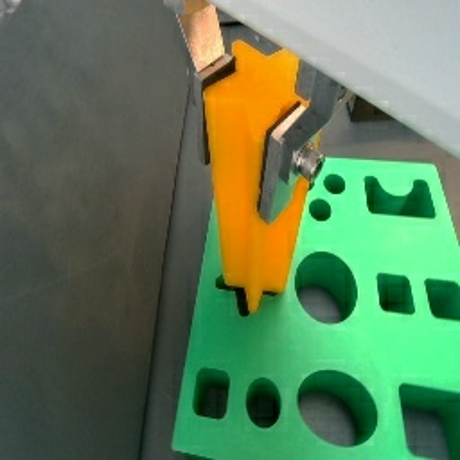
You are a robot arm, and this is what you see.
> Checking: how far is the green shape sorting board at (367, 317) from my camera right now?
22.9 cm
